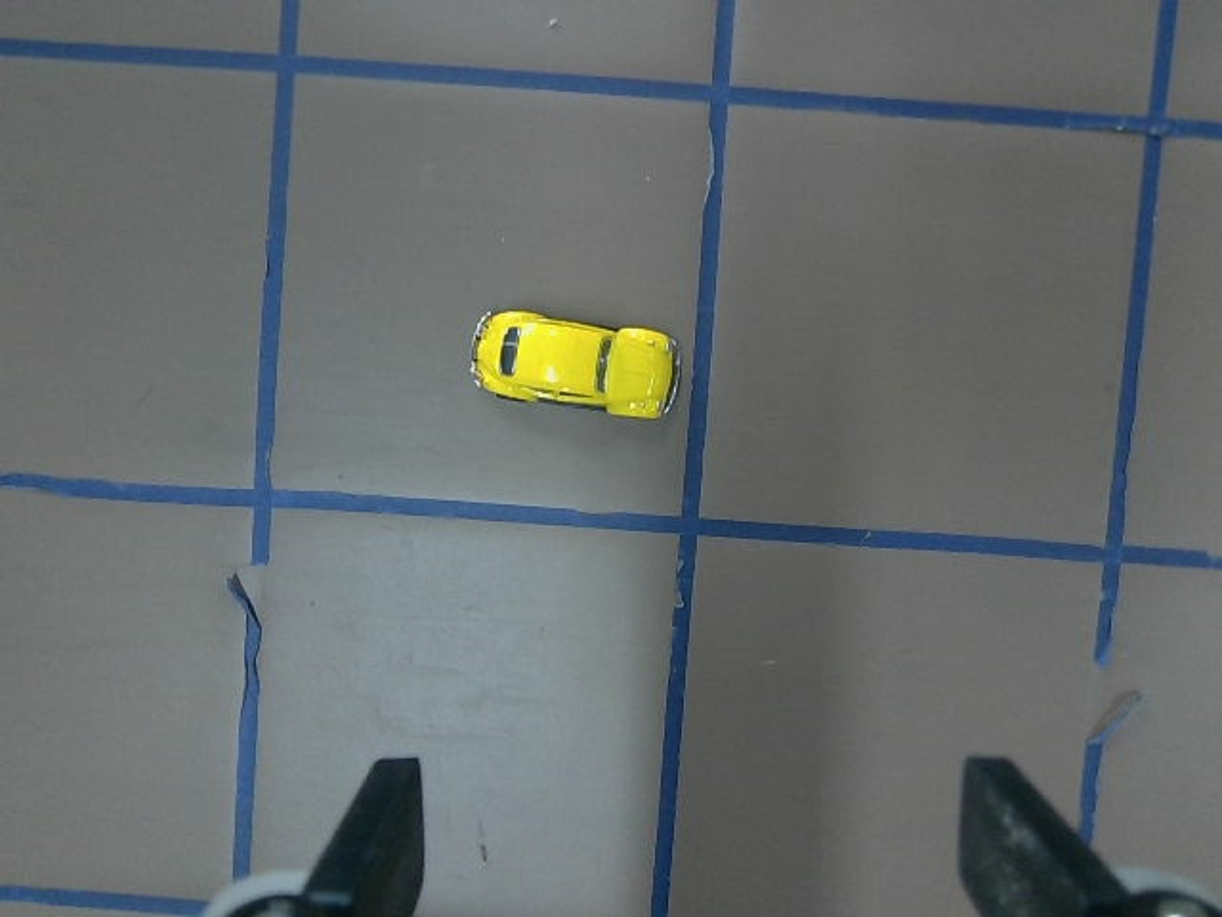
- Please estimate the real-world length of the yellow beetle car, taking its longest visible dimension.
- About 116 mm.
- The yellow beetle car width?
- About 44 mm.
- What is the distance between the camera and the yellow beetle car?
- About 475 mm.
